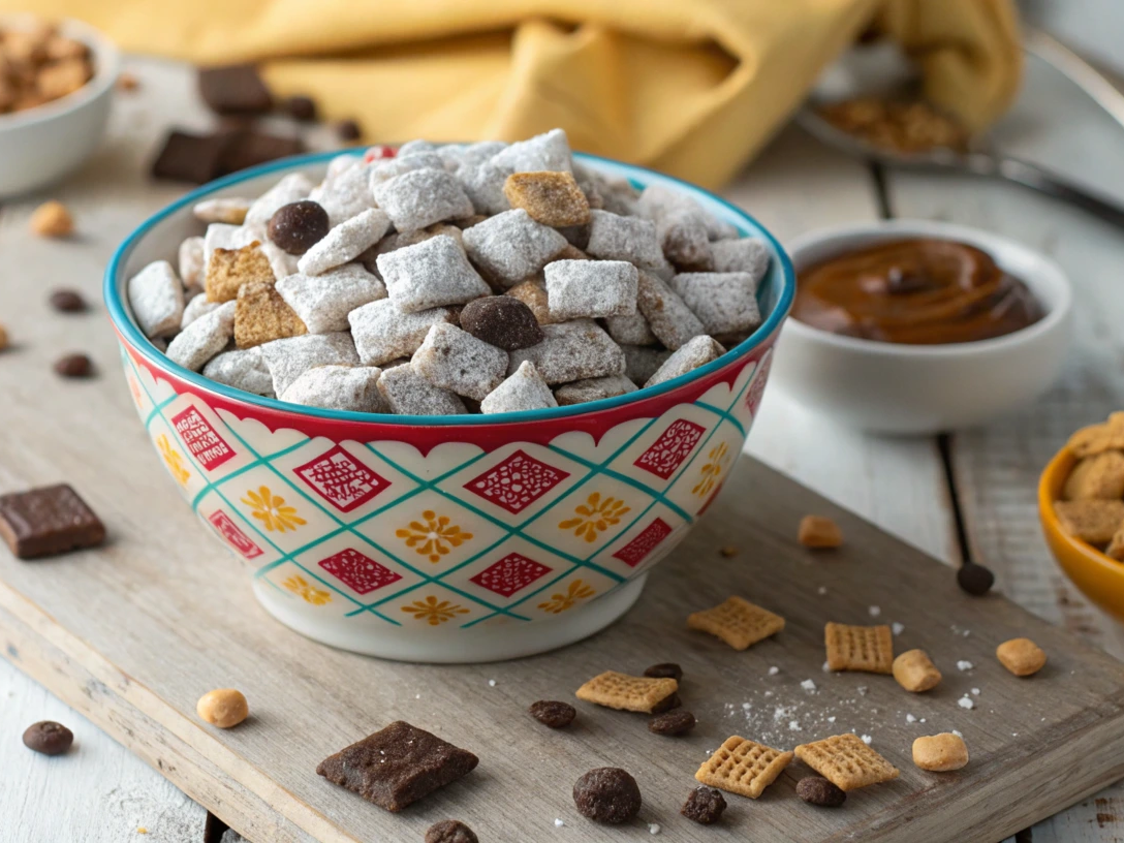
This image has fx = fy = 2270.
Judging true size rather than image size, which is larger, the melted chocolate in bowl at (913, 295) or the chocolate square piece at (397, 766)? The melted chocolate in bowl
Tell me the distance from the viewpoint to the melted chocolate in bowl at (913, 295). 735 millimetres
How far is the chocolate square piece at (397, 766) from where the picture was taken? 549 millimetres
